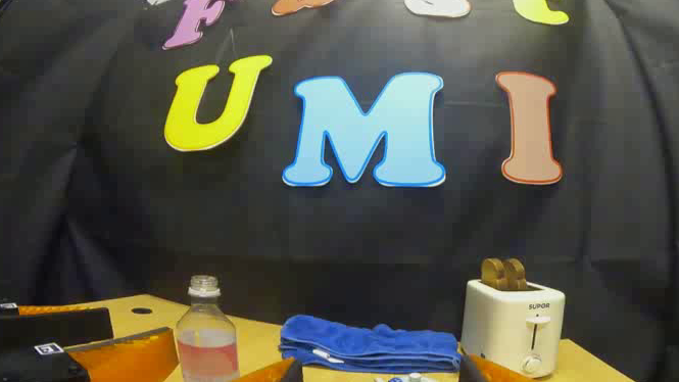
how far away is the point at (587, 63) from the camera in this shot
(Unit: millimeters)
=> 660 mm.
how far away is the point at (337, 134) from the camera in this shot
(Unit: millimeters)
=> 724 mm.
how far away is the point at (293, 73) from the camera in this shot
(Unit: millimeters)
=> 801 mm.
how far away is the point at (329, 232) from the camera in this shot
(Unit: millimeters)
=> 683 mm.
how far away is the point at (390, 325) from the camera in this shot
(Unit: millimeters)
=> 631 mm.
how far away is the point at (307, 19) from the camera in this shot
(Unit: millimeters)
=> 855 mm.
